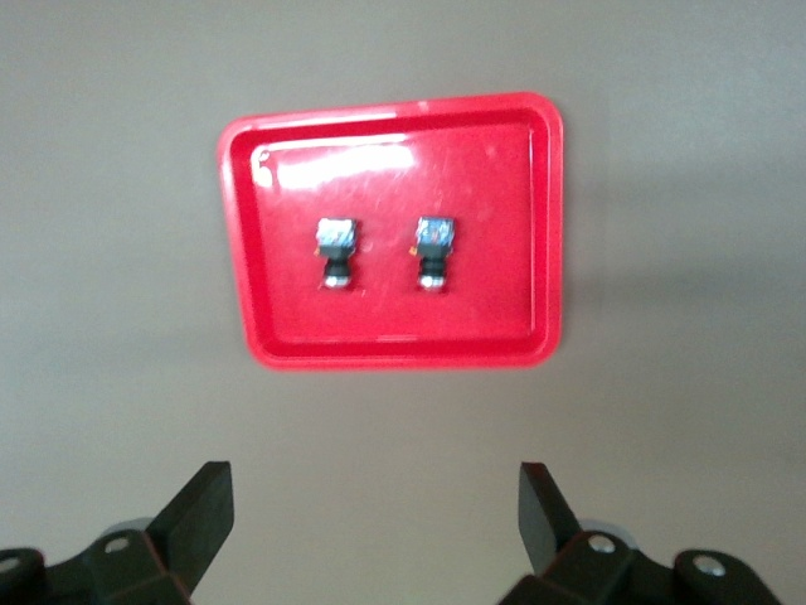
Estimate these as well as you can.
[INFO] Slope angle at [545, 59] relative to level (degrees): 0
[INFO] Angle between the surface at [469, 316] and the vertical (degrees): 89
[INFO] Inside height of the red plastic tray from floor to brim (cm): 2.7
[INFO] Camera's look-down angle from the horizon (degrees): 74
